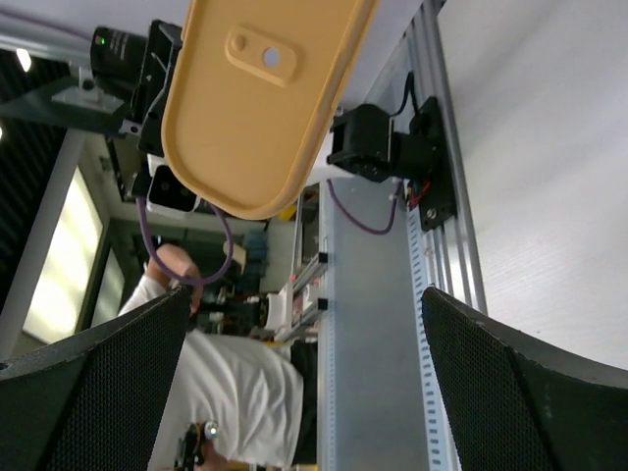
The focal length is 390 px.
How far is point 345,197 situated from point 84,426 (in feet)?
2.851

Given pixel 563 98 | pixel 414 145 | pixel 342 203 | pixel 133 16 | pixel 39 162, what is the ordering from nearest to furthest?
pixel 563 98
pixel 414 145
pixel 133 16
pixel 342 203
pixel 39 162

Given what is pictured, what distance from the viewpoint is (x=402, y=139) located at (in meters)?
0.515

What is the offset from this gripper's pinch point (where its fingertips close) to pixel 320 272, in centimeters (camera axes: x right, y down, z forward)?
(2.1, 6.7, 85.5)

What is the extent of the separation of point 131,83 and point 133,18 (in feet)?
1.296

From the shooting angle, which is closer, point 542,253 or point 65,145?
point 542,253

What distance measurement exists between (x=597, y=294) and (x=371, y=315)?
0.434 m

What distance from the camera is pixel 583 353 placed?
301 mm

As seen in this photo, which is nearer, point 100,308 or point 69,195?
point 69,195

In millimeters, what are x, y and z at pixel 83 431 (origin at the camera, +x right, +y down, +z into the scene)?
(-48, 40, 79)

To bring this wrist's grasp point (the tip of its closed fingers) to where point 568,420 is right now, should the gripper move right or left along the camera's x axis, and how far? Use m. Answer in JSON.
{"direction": "right", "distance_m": 0.047}

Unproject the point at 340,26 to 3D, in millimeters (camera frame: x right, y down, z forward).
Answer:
(13, -108, 194)

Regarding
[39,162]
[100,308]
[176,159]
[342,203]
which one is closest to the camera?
[176,159]

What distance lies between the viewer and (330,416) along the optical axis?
2.775 feet

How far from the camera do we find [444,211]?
49.9 cm

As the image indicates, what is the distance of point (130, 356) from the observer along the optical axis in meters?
0.099

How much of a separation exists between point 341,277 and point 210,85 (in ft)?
2.304

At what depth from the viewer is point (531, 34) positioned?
0.399 m

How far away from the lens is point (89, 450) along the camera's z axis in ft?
0.267

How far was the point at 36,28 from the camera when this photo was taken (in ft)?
2.191

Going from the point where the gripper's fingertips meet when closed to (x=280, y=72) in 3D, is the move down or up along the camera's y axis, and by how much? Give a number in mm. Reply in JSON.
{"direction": "up", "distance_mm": 110}

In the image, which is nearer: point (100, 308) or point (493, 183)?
point (493, 183)

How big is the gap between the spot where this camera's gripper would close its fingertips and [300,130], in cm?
10.2

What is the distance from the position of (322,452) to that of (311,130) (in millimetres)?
853

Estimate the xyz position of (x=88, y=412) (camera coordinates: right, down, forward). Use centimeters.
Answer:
(-4.8, 3.7, 8.1)

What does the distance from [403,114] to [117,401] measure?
66.6 cm

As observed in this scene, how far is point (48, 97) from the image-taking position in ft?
2.420
